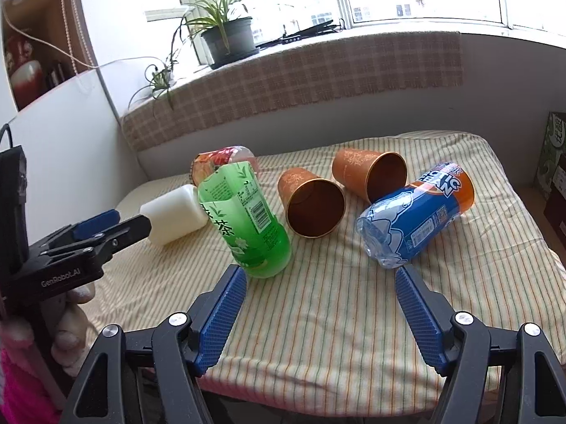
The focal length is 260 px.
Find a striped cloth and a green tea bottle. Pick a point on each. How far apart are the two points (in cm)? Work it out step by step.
Striped cloth: at (320, 341), depth ~ 20.5 cm
Green tea bottle: at (237, 214), depth ~ 21.6 cm
Gap in the image plane ~ 13.5 cm
Depth gap = 21.6 - 20.5 = 1.1 cm
Straight-line distance = sqrt(gap in the image plane**2 + depth gap**2) = sqrt(13.5**2 + 1.1**2) = 13.5 cm
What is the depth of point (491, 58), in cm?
40.6
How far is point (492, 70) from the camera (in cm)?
42.2
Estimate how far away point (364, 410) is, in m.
0.148
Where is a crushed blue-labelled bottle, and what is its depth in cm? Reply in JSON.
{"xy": [400, 223], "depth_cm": 21.3}
